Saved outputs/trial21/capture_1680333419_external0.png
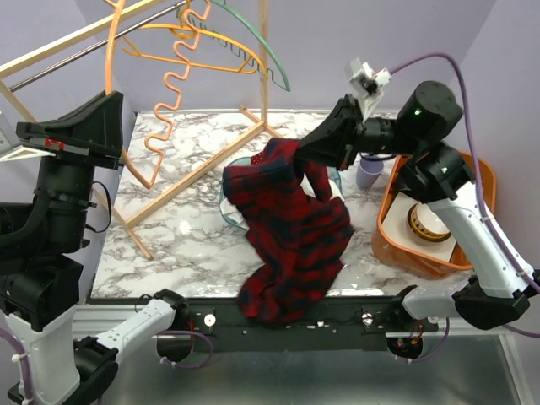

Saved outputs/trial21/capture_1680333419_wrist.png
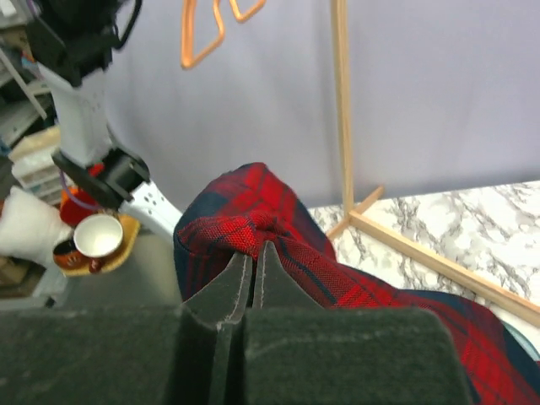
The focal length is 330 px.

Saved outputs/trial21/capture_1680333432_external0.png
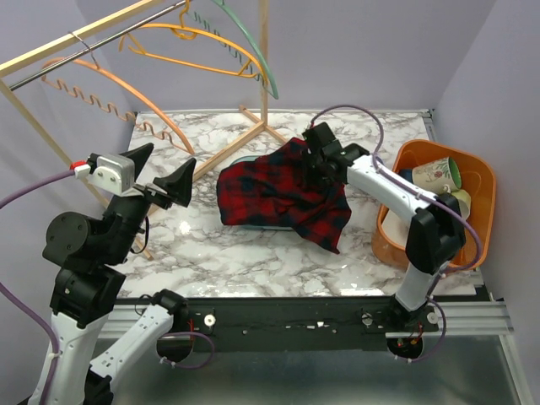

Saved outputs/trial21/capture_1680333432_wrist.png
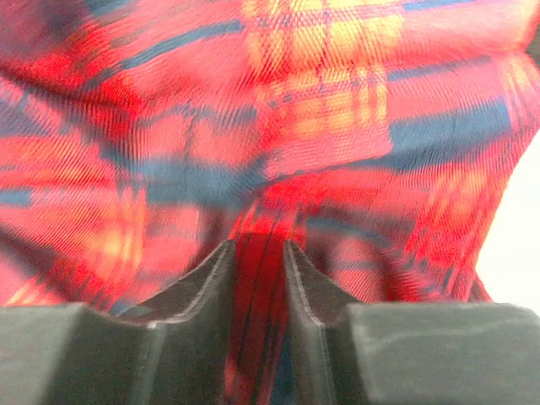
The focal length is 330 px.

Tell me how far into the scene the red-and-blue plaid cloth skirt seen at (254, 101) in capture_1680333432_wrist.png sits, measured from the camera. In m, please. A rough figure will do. It's about 0.15 meters away.
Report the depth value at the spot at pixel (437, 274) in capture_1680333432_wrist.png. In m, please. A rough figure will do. Close to 0.14 meters.
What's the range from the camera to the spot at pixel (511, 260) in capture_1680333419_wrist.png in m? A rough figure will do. It's roughly 0.67 meters from the lens.
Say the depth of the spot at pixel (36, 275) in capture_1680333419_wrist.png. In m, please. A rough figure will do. Looks like 1.38 meters.
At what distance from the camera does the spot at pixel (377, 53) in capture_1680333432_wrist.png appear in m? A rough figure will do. It's 0.14 meters away.
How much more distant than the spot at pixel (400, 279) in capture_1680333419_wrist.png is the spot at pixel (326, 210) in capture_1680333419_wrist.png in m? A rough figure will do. I'd say 0.18 meters.
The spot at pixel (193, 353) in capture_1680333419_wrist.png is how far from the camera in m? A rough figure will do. Looks like 0.04 meters.
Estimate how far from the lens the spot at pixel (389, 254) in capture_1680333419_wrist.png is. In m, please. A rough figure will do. Close to 0.74 meters.
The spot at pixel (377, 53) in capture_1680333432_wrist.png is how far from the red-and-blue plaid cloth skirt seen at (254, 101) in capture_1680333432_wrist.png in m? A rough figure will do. The distance is about 0.06 meters.
